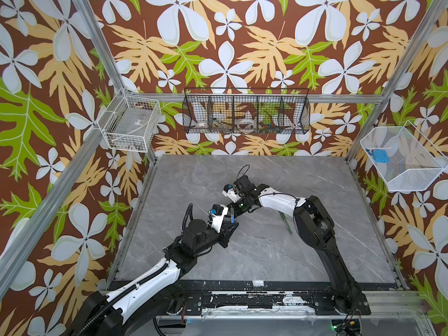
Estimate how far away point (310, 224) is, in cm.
58.5
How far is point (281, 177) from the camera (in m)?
1.140
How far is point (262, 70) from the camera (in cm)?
86.8
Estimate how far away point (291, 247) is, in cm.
89.0
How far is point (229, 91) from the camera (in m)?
0.949
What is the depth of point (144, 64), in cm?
85.3
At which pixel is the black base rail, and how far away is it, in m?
(201, 298), 0.764 m
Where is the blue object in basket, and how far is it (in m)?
(379, 155), 0.875 m
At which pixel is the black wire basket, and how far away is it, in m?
(261, 111), 0.995 m
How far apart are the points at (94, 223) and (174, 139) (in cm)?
59.0
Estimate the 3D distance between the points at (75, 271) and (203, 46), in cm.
92.1
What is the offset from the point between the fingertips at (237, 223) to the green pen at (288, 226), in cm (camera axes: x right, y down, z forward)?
23.4, 5.0, 15.8
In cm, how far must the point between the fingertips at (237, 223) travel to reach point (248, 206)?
10.3
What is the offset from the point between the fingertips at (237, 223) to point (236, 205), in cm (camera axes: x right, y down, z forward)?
-0.4, -5.3, 10.5
